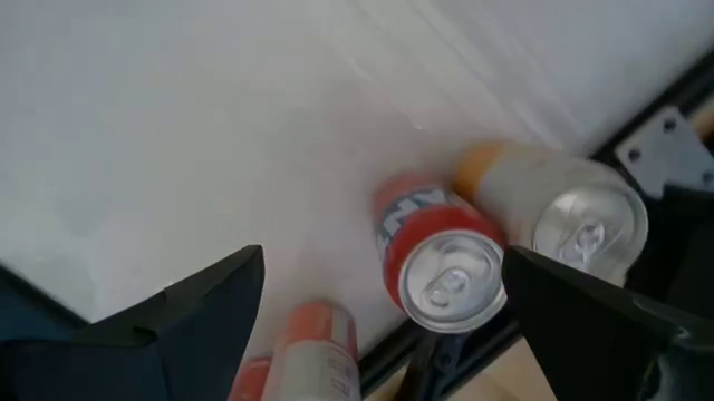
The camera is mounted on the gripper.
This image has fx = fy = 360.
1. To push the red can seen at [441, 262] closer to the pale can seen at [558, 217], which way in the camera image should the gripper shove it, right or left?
right
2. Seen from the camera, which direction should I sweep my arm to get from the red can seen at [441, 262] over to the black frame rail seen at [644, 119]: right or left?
right
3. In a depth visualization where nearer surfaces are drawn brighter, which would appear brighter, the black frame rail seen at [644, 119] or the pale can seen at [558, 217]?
the pale can
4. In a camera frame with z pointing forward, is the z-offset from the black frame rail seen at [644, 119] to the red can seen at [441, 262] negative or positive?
negative
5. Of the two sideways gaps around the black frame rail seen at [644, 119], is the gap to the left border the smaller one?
no
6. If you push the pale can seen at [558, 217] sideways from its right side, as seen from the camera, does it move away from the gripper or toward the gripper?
toward the gripper
